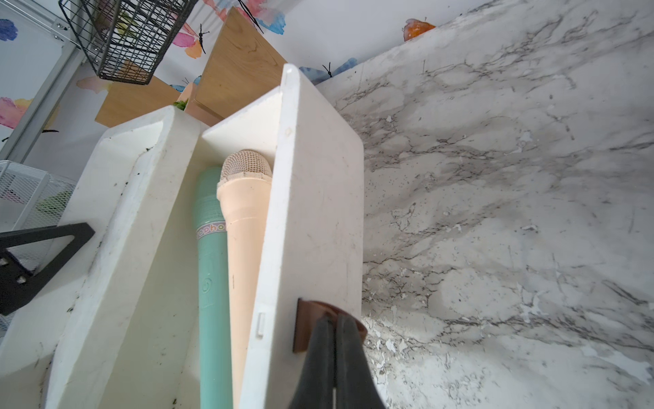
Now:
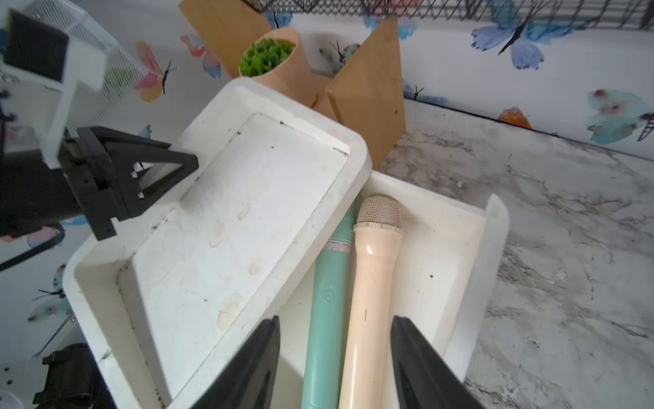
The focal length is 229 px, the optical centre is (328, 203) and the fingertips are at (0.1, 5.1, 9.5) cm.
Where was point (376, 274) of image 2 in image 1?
[236, 231]
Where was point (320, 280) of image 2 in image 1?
[199, 273]
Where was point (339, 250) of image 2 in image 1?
[211, 232]
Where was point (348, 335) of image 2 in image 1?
[229, 315]
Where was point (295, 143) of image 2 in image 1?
[151, 156]
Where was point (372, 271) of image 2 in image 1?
[232, 230]
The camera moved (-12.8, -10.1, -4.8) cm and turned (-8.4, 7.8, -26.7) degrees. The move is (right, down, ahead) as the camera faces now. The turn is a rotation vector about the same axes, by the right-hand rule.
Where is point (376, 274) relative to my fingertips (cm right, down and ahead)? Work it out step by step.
Same point in image 1: (236, 231)
Lens distortion: small
Corrected for the turn = (236, 231) rotated by (8.4, -7.8, 26.7) degrees = (203, 144)
Disparity in x = 203 - 376 = -173 px
Pixels from centre = 203 - 328 = -125 px
Depth = (focal length * move right - pixels from centre * move ahead) / disparity = (229 * (-12.8) - (-125) * (-4.8)) / (-173) = (-2931.2 - 600) / (-173) = -3531.2 / (-173) = 20.4 cm
Right of the camera: about 4.3 cm
Down from the camera: about 5.9 cm
Offset = (right, down, depth) - fingertips = (4.3, 5.9, 20.4) - (0.1, 5.1, 9.5) = (4.2, 0.8, 10.9) cm
Between the fingers? no
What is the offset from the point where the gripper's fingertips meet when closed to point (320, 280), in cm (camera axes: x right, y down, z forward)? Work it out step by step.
Same point in image 1: (199, 273)
Lens distortion: small
Corrected for the turn = (199, 273) rotated by (8.4, -7.8, 26.7) degrees = (145, 166)
Disparity in x = 145 - 320 = -175 px
Pixels from centre = 145 - 328 = -183 px
Depth = (focal length * move right - pixels from centre * move ahead) / disparity = (229 * (-12.8) - (-183) * (-4.8)) / (-175) = (-2931.2 - 878.4) / (-175) = -3809.6 / (-175) = 21.8 cm
Right of the camera: about -0.7 cm
Down from the camera: about 6.9 cm
Offset = (right, down, depth) - fingertips = (-0.7, 6.9, 21.8) - (0.1, 5.1, 9.5) = (-0.8, 1.8, 12.3) cm
Between the fingers? no
